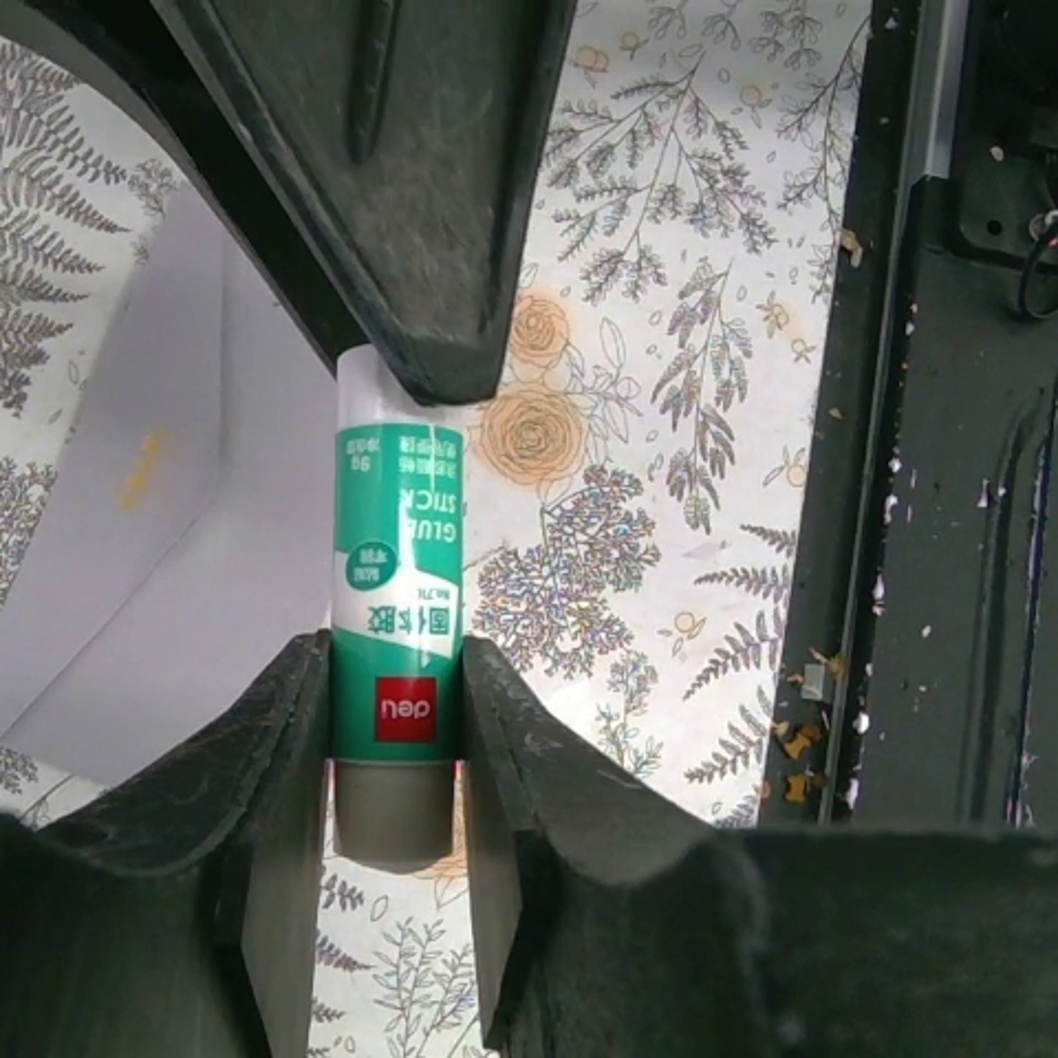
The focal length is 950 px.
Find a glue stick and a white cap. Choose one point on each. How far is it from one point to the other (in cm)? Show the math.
Glue stick: pixel (395, 450), depth ≈ 13.5 cm
White cap: pixel (395, 799), depth ≈ 13.0 cm
Offset across the image ≈ 4.8 cm
Depth offset = 13.5 − 13.0 = 0.5 cm
Total distance = √(offset across the image² + depth offset²) = √(4.8² + 0.5²) = 4.8 cm
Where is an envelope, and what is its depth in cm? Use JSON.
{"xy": [168, 585], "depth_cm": 34.4}
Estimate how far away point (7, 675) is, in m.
0.34
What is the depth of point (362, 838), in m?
0.13
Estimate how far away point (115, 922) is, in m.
0.05
